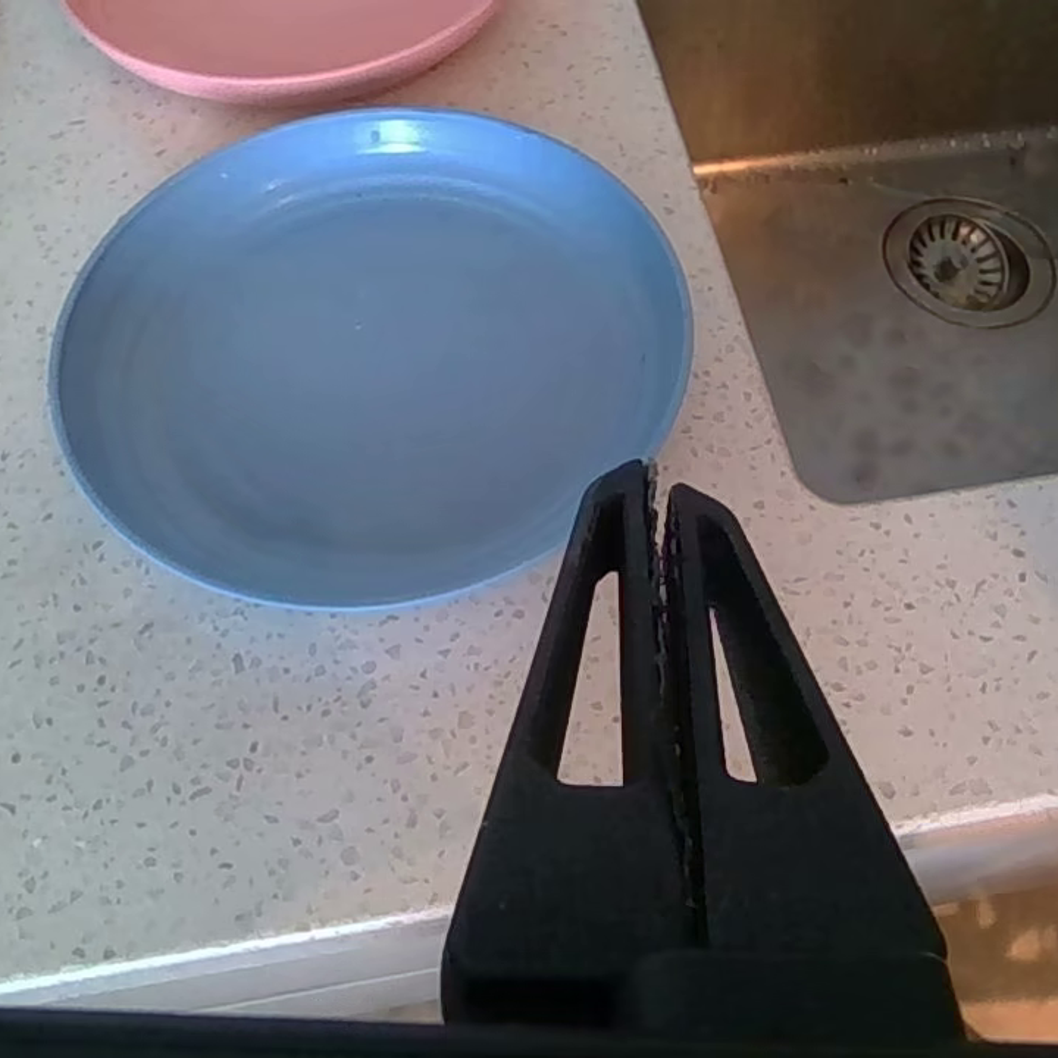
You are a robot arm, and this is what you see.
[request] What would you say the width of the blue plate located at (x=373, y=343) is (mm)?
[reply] About 190 millimeters, judging by the image.
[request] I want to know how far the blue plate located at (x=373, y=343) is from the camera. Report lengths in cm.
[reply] 32.0 centimeters from the camera.
